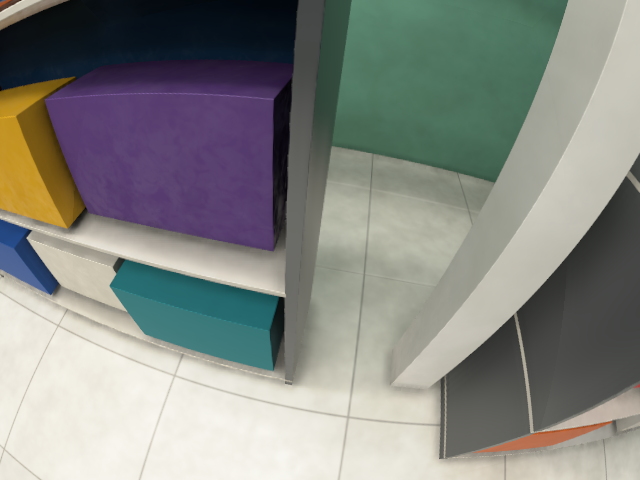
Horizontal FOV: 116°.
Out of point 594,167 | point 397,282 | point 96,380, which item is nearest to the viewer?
point 594,167

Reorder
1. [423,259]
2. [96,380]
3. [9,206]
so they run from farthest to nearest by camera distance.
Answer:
[423,259] > [96,380] > [9,206]

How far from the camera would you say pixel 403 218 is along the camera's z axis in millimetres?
1587

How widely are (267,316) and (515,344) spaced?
0.61 metres

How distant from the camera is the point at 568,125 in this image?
31.1 centimetres

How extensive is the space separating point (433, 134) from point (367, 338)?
135.4 centimetres

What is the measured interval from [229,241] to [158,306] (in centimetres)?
33.9

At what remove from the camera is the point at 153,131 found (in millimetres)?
429

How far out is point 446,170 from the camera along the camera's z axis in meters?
1.98

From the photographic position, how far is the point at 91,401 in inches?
31.39

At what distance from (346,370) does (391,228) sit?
2.501ft

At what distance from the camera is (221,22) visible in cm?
51.0

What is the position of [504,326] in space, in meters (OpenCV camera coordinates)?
(0.479, 0.224, 0.699)

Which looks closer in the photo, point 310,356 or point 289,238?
point 289,238

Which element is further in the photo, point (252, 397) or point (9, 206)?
point (252, 397)

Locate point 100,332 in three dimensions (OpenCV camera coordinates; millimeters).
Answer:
(-855, 360, 982)

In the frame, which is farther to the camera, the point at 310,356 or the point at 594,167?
the point at 310,356

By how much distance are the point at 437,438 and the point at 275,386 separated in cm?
58.0

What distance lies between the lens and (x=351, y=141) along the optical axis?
6.436ft

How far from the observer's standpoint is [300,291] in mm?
587

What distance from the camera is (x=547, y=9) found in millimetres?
1066

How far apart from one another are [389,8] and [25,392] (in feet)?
7.96

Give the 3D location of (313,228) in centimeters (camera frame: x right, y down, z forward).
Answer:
(-1.3, -2.3, 62.6)
